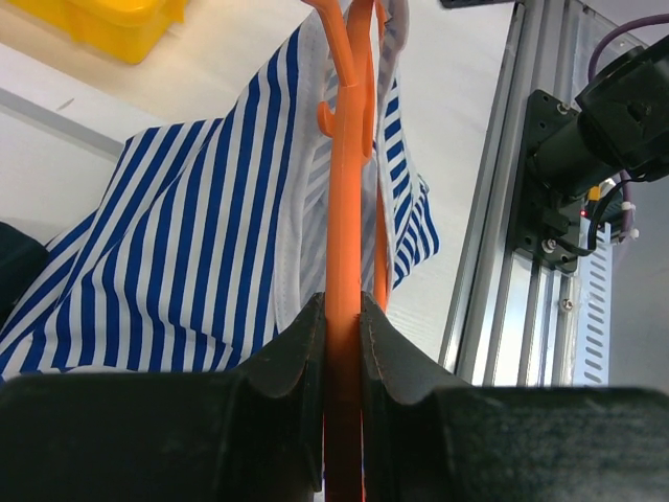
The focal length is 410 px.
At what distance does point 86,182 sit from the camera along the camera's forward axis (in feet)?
0.843

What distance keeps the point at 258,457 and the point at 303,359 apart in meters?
0.039

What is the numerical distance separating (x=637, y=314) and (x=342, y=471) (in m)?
0.397

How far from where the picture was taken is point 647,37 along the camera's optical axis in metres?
0.559

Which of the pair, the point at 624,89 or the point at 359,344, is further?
the point at 624,89

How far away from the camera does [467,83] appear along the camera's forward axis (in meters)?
0.416

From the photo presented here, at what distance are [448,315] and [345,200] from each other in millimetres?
219

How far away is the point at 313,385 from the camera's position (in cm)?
8.2

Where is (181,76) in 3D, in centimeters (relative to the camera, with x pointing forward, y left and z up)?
(30.5, 12.0, 13.2)

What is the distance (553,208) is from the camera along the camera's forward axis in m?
0.375

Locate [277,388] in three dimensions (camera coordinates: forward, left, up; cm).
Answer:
(6.8, 1.0, -2.3)

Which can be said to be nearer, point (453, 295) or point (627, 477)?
point (627, 477)

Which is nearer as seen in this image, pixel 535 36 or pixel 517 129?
pixel 517 129

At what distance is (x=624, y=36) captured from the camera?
0.549 m

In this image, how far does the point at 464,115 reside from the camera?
15.68 inches

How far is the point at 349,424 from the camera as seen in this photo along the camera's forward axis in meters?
0.105

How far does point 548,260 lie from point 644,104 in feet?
0.453
